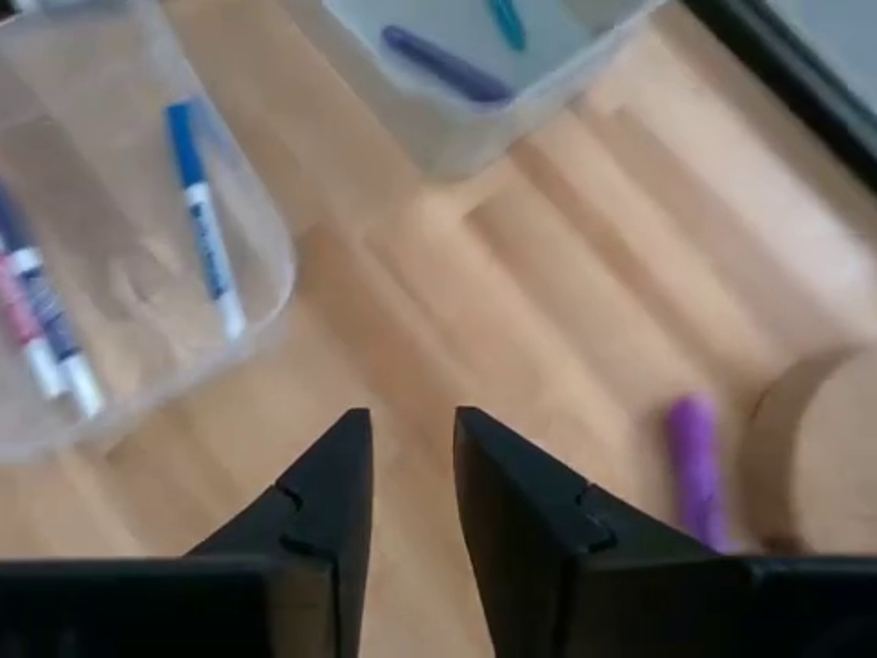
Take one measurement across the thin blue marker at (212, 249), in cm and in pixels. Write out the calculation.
True size ≈ 12.6 cm
Opposite edges: (174, 104), (235, 337)
Size in the image = sqrt((235 - 174)^2 + (337 - 104)^2) = 241 px
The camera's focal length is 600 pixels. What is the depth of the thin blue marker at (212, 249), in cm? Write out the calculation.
Distance = focal length * true size / size in the image = 600 * 12.6 / 241 = 31.4 cm
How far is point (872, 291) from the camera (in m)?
0.304
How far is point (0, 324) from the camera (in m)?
0.288
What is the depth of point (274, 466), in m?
0.285
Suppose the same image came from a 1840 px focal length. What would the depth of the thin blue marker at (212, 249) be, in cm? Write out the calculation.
Distance = focal length * true size / size in the image = 1840 * 12.6 / 241 = 96.2 cm
